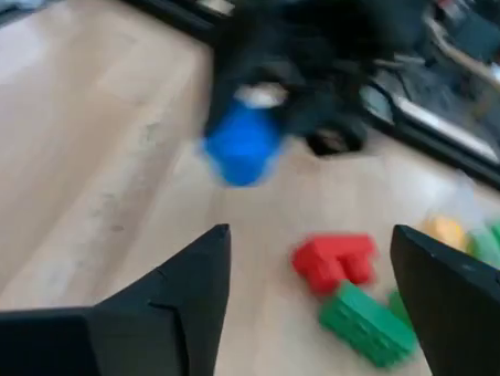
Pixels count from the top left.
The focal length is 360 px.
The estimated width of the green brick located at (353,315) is 3.5 cm.
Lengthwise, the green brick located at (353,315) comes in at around 6.2 cm.
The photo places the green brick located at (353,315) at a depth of 23.9 cm.
